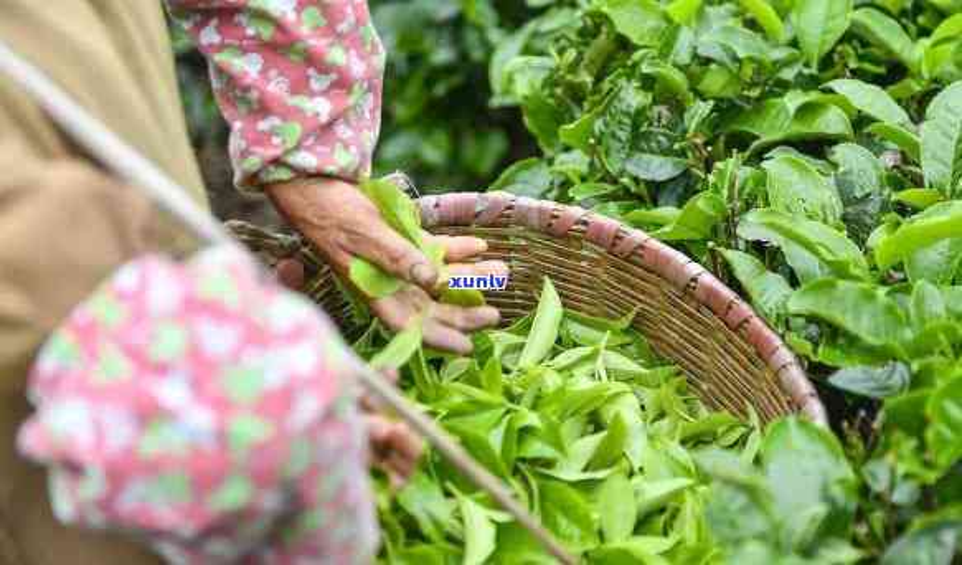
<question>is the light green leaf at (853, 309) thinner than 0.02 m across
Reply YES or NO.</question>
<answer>NO</answer>
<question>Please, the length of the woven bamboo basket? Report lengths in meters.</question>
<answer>0.46</answer>
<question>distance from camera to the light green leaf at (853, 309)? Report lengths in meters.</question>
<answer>1.37</answer>
